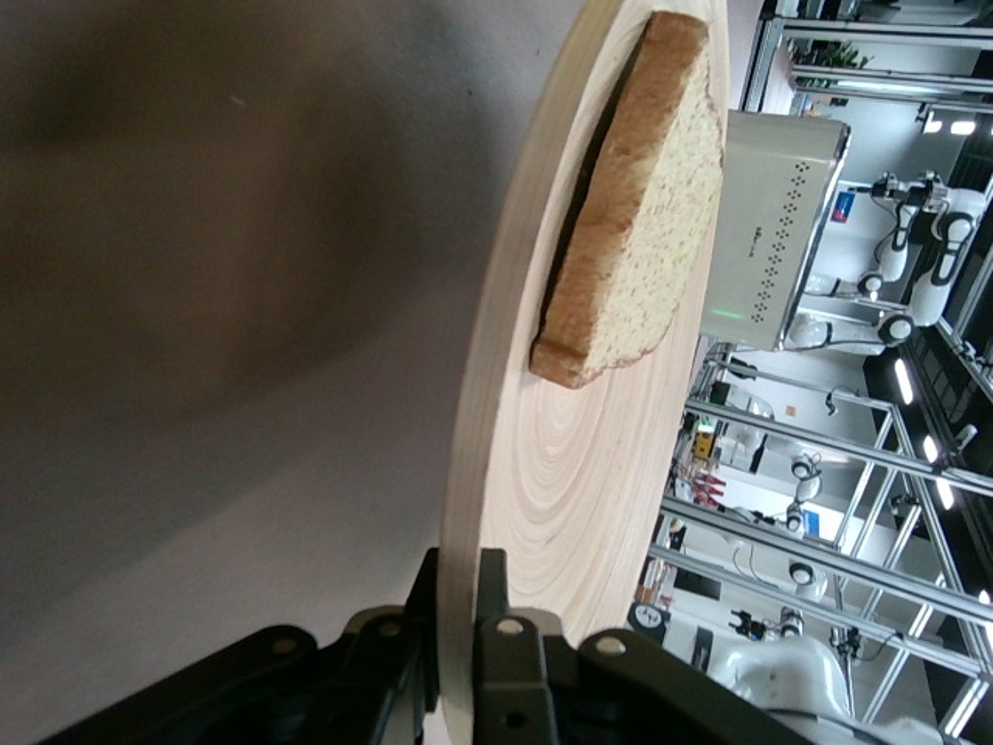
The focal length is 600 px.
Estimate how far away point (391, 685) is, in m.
0.094
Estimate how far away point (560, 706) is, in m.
0.107
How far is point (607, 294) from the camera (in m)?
0.146
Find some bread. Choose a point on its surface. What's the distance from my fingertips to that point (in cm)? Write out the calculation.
Where the fingertips would meet: at (463, 606), depth: about 16.4 cm
Bread: at (643, 224), depth: about 15.3 cm
Ahead = object depth - fingertip depth = 15.3 - 16.4 = -1.1 cm
Right of the fingertips: about 4.6 cm
Down from the fingertips: about -10.2 cm
Straight-line distance = sqrt(ahead^2 + right^2 + down^2) = sqrt((-1.1)^2 + 4.6^2 + (-10.2)^2) = 11.2 cm
